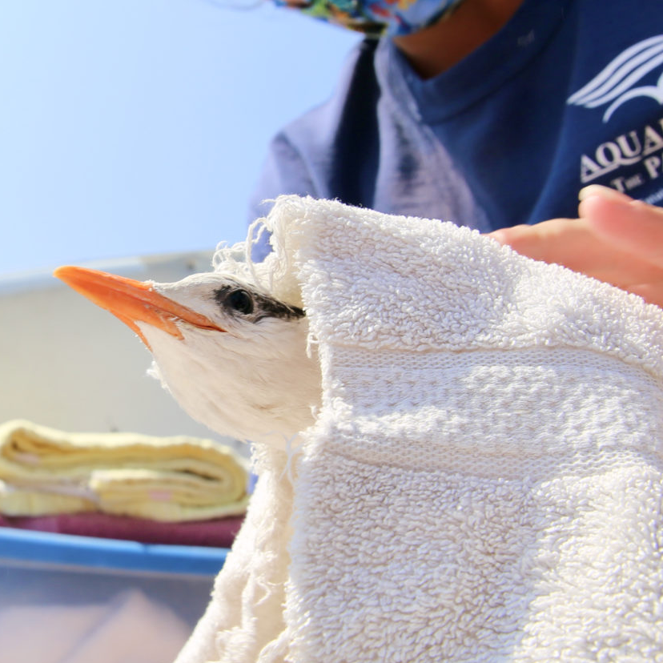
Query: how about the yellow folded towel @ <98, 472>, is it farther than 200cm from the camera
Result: Nope
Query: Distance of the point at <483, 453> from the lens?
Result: It's about 33.1cm away.
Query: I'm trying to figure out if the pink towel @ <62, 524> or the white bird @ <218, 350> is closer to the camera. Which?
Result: The white bird is closer to the camera.
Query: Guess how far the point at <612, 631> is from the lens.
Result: About 29.6cm from the camera.
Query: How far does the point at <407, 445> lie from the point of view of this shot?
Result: Estimated at 33.1cm.
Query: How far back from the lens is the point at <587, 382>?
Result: 33.5cm.
